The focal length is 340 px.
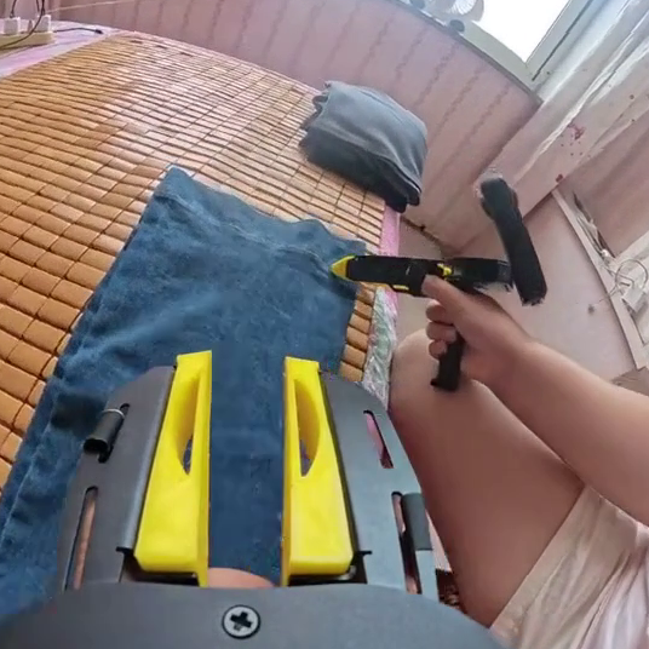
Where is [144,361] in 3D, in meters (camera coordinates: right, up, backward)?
(-0.149, -0.029, -0.256)

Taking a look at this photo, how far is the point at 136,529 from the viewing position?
0.06 meters

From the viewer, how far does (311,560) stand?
0.190 feet

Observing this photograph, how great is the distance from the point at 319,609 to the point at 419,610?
0.02 m

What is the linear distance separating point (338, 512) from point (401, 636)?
0.03 metres

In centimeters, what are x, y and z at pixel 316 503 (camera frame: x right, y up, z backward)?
(-0.1, -4.0, -7.0)

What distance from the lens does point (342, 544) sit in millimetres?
62

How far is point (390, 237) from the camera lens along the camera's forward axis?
1.810 feet

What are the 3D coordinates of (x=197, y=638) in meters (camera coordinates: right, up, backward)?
(-0.017, -0.048, -0.035)

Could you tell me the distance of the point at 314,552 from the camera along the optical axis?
5.9 centimetres

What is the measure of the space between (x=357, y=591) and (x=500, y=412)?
1.179 feet

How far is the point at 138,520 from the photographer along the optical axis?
0.187ft

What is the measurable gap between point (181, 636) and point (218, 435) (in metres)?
0.23

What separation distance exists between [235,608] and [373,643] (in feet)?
0.08

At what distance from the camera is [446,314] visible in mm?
338

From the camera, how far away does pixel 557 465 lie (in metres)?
0.30

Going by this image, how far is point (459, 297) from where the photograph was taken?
32.4 cm
